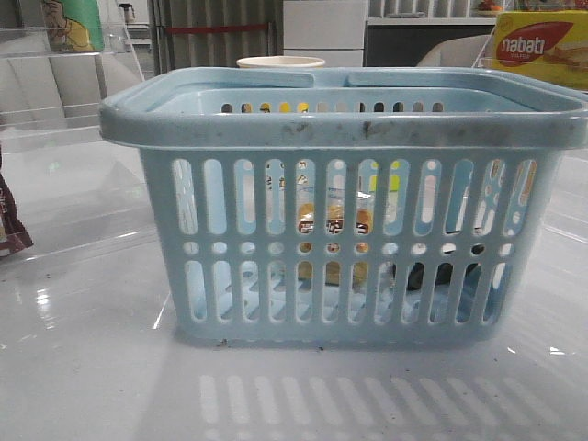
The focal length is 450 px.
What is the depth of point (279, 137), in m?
0.25
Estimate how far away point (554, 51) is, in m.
0.59
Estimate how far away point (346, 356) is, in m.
0.34
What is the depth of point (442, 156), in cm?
27.1
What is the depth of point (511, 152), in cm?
26.9
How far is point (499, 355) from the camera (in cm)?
33.8
